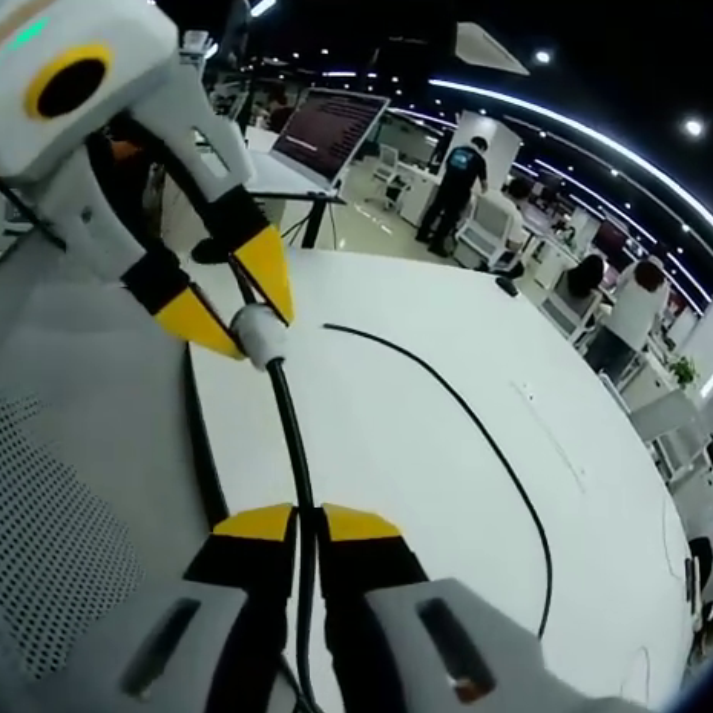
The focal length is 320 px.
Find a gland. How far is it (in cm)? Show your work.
Position in the image: (256, 335)
Edge pixels: (243, 346), (280, 322)
Apparent size = √((280 − 243)² + (346 − 322)²) = 44 px
Physical size ≈ 1.9 cm
Distance from the camera = focal length × physical size / apparent size = 320 × 1.9 / 44 = 13.8 cm
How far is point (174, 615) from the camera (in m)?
0.046
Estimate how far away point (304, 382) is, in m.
0.419
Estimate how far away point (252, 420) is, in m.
0.355
